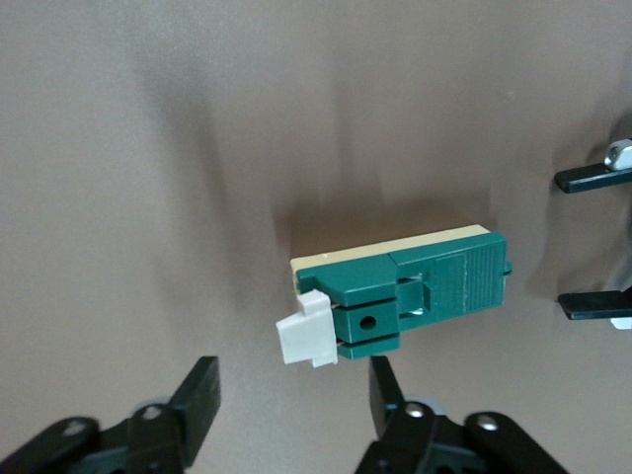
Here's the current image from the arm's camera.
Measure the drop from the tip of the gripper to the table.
I'd estimate 2.7 in.
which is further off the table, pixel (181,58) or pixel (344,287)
It's pixel (344,287).
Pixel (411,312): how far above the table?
It's 1.1 in up.
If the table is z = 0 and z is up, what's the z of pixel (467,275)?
Its height is 1.1 in.
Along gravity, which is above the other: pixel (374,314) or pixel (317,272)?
Pixel (374,314) is higher.
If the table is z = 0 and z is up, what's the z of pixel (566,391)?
Its height is 0.0 in.
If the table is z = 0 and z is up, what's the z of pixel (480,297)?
It's 1.1 in up.
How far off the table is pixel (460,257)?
Its height is 1.1 in.
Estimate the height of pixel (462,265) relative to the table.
It's 1.1 in up.
